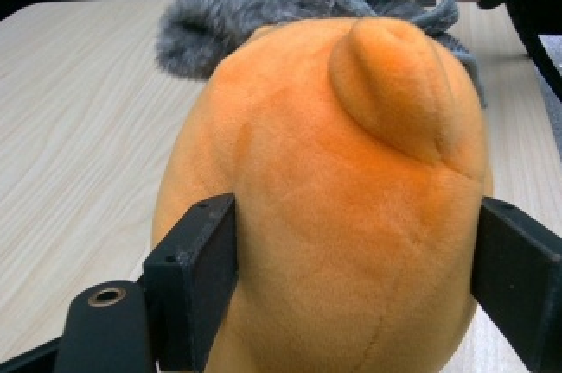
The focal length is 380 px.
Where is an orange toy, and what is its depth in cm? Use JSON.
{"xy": [322, 221], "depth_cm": 8.0}
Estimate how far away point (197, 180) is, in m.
0.097
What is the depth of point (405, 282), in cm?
7.8
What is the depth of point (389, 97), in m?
0.075
